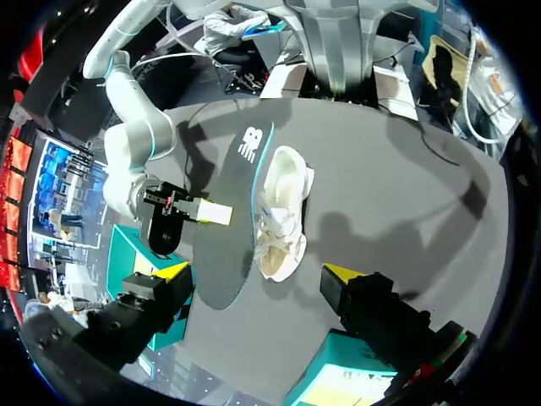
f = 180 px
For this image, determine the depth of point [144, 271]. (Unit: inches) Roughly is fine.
Approx. 22 inches.
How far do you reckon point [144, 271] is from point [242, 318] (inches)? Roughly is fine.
Approx. 18 inches.
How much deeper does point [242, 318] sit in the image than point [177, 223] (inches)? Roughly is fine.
Approx. 5 inches.
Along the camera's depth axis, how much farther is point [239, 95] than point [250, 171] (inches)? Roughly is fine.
Approx. 58 inches.
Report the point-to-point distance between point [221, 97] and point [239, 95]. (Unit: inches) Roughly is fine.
Approx. 9 inches.
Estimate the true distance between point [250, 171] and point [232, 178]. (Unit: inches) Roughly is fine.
Approx. 1 inch.
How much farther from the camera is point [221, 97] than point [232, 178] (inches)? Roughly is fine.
Approx. 61 inches.
